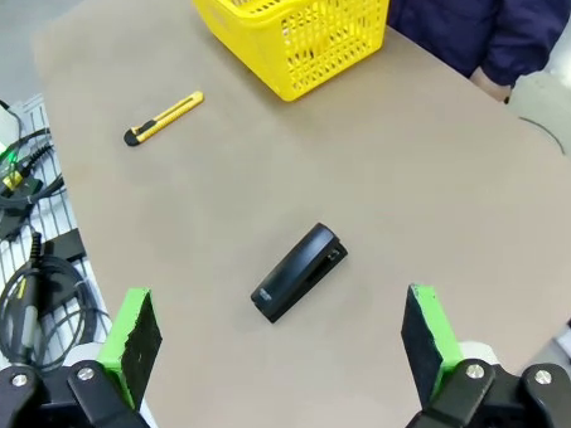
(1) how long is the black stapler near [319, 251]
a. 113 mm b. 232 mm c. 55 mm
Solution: a
